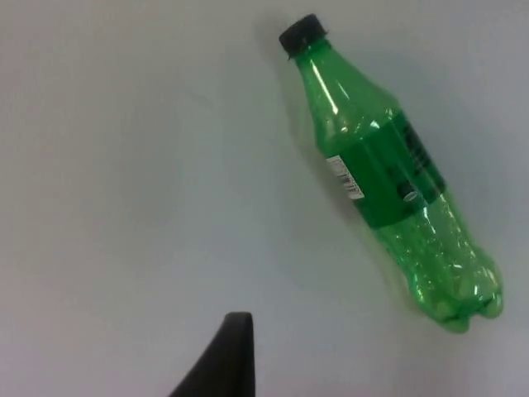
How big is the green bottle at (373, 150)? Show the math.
Physical span ≈ 22.6 cm
Edges: (296, 22), (472, 315)
Apparent span = sqrt((472 - 296)^2 + (315 - 22)^2) = 342 px
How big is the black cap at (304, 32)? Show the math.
Physical span ≈ 2.7 cm
Edges: (284, 47), (319, 22)
Apparent span = sqrt((319 - 284)^2 + (47 - 22)^2) = 43 px
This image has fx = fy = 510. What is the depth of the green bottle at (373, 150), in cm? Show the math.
Depth = focal length * physical span / apparent span = 510 * 22.6 / 342 = 33.7 cm
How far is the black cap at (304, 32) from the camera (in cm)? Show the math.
Depth = focal length * physical span / apparent span = 510 * 2.7 / 43 = 32.0 cm
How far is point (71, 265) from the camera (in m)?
0.31
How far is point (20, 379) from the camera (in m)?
0.29
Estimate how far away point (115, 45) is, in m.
0.32
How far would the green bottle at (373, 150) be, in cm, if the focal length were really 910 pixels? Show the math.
Depth = focal length * physical span / apparent span = 910 * 22.6 / 342 = 60.1 cm
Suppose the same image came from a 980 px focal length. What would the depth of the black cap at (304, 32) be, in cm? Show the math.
Depth = focal length * physical span / apparent span = 980 * 2.7 / 43 = 61.5 cm
